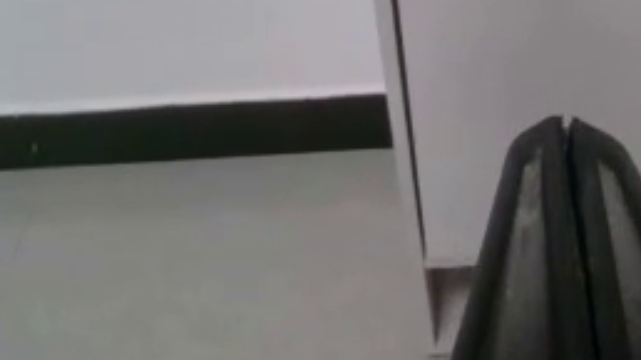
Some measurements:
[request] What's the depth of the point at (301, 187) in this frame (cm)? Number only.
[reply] 83.1
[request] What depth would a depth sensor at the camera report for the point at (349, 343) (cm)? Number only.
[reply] 72.4
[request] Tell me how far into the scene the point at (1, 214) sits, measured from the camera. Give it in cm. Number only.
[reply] 87.4
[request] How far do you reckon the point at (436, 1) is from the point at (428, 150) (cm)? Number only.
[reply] 10.9
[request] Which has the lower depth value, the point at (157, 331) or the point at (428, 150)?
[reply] point at (428, 150)
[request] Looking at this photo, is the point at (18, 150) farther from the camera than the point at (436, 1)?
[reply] Yes
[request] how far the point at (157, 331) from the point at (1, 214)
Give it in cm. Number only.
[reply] 22.2
